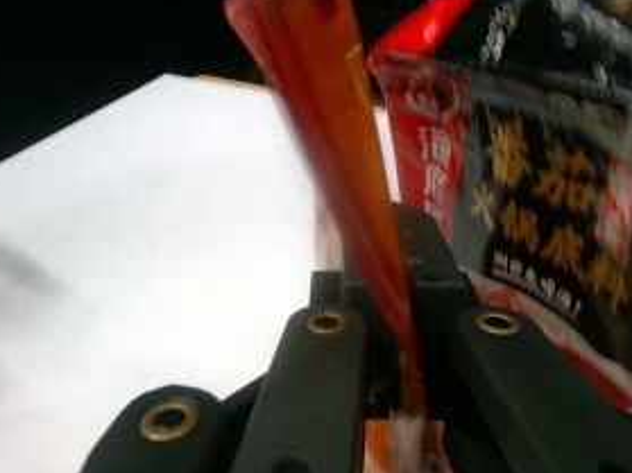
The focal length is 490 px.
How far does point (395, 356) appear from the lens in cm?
7.7

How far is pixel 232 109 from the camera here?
636mm

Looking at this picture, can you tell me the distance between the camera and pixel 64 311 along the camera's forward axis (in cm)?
40.5

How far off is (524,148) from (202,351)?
10.16 inches

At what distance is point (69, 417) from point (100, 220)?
0.731ft

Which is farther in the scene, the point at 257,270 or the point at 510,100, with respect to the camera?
the point at 257,270

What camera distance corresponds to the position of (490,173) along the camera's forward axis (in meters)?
0.183

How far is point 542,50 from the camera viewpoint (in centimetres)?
14.4

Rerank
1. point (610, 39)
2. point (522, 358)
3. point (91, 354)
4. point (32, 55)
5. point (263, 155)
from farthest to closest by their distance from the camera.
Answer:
point (32, 55) > point (263, 155) > point (91, 354) > point (610, 39) > point (522, 358)

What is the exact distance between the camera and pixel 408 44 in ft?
0.629

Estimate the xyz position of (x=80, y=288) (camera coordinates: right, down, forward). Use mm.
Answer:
(-198, 44, 422)

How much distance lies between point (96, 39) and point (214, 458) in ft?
4.859

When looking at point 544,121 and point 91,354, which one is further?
point 91,354

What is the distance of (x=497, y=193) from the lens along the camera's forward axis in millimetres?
184

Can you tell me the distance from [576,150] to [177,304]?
31.1 cm

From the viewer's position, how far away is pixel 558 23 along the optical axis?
143 millimetres

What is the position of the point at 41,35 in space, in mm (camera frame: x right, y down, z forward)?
(-661, -488, 1194)

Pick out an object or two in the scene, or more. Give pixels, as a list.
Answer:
- flat orange packet (327, 98)
